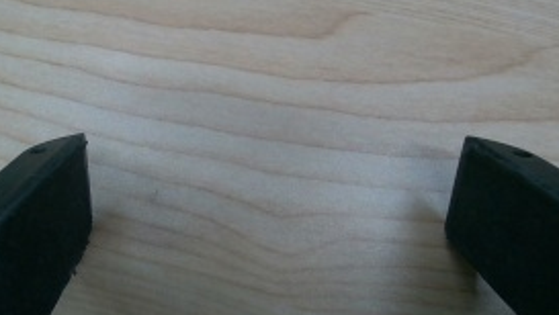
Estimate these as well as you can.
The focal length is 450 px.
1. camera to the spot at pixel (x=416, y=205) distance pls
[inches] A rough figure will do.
4 inches
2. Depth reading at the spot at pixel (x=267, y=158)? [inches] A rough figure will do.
4 inches
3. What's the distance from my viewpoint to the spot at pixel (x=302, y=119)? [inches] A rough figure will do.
5 inches
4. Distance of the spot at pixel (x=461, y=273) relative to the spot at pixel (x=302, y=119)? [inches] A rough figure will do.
2 inches
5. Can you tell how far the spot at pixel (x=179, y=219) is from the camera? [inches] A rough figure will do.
4 inches
